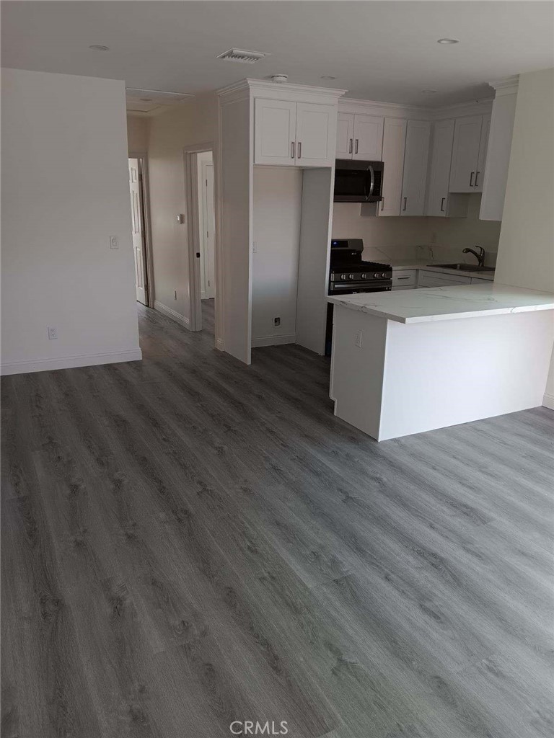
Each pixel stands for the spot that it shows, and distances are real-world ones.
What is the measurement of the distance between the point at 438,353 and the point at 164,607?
99.6 inches

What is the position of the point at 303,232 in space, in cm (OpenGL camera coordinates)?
(29, 151, -612)

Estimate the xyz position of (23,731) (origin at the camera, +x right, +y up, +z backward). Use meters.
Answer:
(-0.82, -1.17, -1.78)

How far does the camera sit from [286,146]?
5188 millimetres

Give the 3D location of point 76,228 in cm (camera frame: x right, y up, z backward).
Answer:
(-184, 129, -508)

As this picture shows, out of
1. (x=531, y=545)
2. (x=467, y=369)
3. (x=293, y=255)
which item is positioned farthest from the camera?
(x=293, y=255)

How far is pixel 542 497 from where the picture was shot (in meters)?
3.22

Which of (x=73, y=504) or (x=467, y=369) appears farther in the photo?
(x=467, y=369)

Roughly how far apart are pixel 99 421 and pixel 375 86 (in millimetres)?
3777

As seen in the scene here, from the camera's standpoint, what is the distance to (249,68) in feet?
14.1

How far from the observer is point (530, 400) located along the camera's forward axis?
4602mm

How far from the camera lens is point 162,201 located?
7094mm

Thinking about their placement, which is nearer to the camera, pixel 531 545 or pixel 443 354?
pixel 531 545

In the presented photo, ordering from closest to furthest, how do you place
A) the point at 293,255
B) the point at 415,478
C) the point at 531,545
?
the point at 531,545 → the point at 415,478 → the point at 293,255

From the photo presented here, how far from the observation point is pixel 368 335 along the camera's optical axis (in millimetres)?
3828

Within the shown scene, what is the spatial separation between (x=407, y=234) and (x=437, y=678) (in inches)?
228

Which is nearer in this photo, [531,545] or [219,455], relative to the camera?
[531,545]

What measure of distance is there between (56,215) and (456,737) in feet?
15.9

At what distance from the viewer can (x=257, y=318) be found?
6.24m

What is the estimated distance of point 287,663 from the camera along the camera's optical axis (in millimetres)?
2051

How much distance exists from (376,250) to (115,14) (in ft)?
14.1

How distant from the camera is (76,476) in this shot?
336 centimetres

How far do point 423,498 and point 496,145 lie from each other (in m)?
3.30
